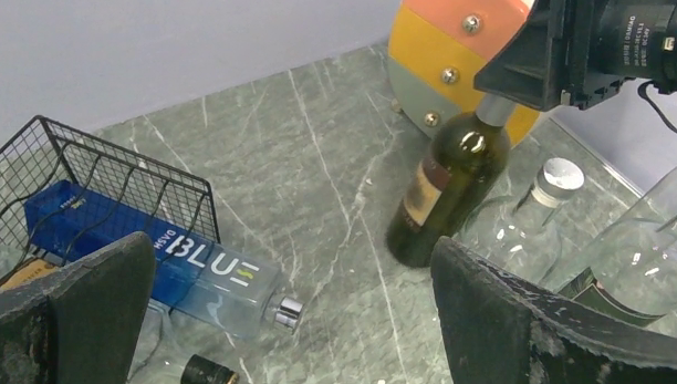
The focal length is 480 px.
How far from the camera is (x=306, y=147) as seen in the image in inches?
26.95

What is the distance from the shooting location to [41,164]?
607 millimetres

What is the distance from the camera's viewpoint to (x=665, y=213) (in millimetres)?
457

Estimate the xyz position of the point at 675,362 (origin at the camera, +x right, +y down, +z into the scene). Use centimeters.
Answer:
(3.7, 1.9, 5.5)

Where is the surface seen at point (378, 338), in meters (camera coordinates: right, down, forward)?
(0.044, 0.161, 0.531)

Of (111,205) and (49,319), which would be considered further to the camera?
(111,205)

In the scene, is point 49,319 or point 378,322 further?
point 378,322

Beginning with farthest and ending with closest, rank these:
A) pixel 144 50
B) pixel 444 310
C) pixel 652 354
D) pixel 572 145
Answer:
pixel 572 145 > pixel 144 50 > pixel 444 310 > pixel 652 354

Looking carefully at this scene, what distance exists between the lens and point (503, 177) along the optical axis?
701mm

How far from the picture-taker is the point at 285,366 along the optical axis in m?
0.50

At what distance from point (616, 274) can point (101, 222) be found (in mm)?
513

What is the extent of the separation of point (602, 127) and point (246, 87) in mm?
569

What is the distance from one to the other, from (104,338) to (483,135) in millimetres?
388

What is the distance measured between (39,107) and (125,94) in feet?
0.36

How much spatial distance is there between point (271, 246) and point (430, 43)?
12.84 inches

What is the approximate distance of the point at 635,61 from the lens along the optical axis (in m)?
0.30

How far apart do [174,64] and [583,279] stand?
0.57 metres

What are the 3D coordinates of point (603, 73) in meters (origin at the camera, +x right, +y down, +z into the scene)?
(0.177, -0.079, 0.327)

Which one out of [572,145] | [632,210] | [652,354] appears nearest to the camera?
[652,354]

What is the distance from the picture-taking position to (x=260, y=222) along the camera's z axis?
59.9cm

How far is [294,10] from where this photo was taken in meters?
0.71

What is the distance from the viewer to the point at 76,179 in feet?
1.83

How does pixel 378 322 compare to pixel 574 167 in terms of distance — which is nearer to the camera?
pixel 574 167
